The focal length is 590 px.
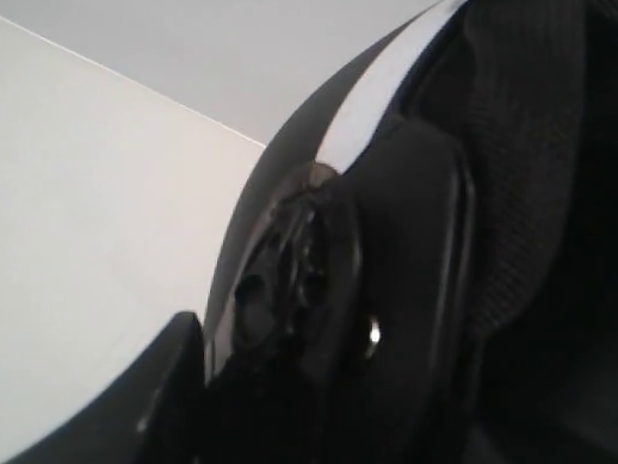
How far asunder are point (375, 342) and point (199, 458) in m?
0.04

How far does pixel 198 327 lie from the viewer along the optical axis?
4.25 inches

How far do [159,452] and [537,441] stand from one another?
0.05 meters

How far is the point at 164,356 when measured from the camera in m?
0.10

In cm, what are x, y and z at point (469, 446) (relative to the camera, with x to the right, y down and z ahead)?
(1.9, 2.6, 7.4)

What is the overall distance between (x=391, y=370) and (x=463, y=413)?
0.01 meters

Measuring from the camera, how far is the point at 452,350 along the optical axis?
0.08 metres

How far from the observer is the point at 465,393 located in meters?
0.08

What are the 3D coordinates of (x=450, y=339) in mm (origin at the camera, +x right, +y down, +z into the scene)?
(19, 14, 82)

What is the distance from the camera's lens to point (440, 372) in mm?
80

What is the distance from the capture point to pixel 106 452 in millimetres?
71

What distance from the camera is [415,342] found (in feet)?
0.27

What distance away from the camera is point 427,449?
0.08 m

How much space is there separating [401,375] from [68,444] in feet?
0.14

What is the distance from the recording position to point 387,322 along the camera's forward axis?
87 millimetres

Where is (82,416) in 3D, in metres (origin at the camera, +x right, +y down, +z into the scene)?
(-0.030, 0.024, 0.080)
